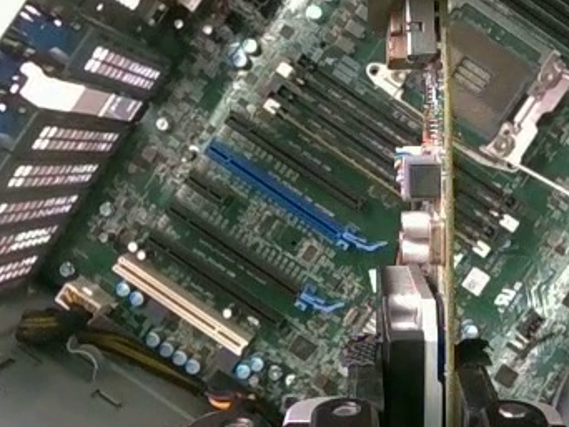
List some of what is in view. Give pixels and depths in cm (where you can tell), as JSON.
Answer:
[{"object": "gpu", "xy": [423, 193]}, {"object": "open CPU socket", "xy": [524, 103], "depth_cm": 34.8}, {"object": "motherboard", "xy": [296, 193], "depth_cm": 37.4}]

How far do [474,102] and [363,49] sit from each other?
70mm

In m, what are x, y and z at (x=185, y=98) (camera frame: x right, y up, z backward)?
(-0.055, 0.066, -0.381)

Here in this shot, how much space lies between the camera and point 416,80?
0.357 m

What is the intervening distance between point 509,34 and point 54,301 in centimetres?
29.8

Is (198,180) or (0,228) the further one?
(198,180)

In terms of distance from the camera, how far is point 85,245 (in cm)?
39.6

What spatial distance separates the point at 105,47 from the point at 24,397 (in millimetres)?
156

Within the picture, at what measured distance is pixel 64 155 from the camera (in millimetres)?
330

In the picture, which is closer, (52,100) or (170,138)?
(52,100)

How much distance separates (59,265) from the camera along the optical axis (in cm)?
39.9

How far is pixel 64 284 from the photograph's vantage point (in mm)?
401

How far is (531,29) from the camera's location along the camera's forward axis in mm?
348

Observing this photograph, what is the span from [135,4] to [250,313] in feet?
0.579

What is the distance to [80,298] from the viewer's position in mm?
371

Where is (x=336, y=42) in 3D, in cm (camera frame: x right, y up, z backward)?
(3.0, 9.6, -36.2)

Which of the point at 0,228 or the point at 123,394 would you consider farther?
the point at 123,394

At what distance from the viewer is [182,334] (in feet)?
1.282
